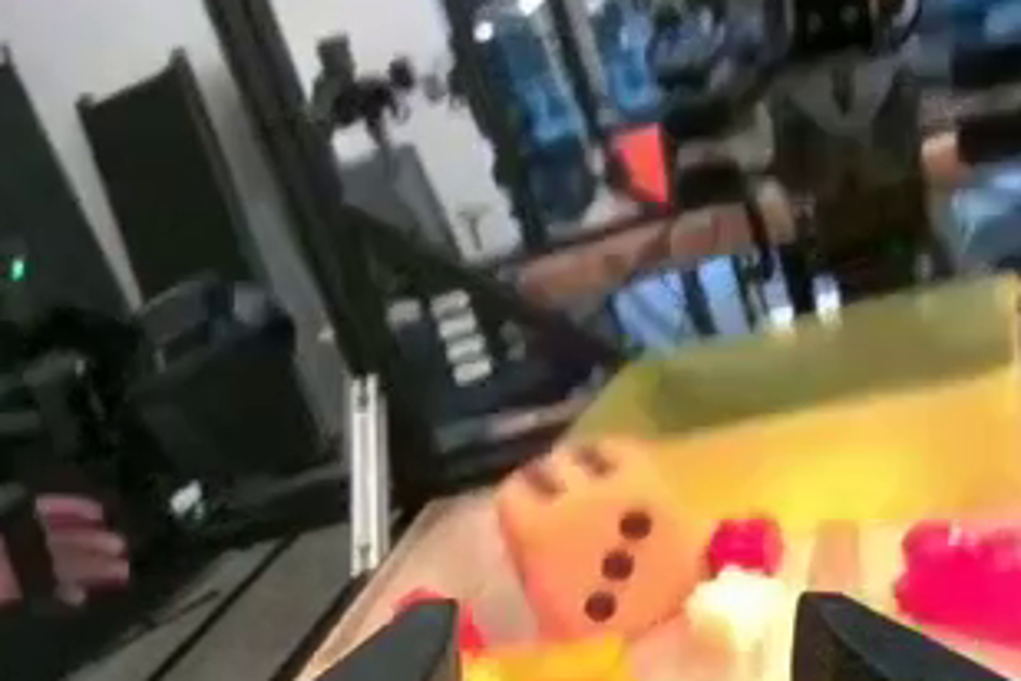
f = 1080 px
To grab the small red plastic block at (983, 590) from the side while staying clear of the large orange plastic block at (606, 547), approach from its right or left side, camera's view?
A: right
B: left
A
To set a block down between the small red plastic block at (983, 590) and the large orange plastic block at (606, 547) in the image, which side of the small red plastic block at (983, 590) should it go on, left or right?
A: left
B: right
A
